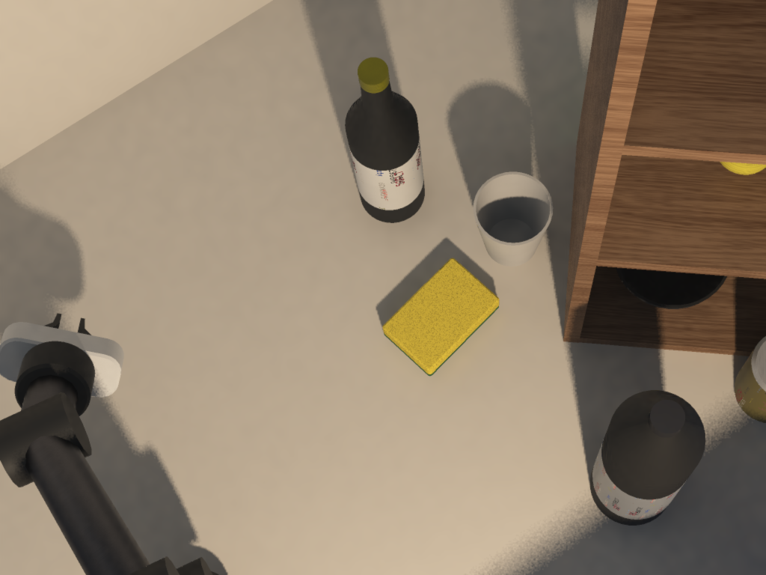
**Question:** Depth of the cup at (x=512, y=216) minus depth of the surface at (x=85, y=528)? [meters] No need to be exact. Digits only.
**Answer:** 0.4

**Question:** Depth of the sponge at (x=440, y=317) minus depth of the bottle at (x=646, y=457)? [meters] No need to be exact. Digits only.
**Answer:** 0.3

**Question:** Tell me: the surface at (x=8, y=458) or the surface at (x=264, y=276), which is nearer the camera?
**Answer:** surface at (x=8, y=458)

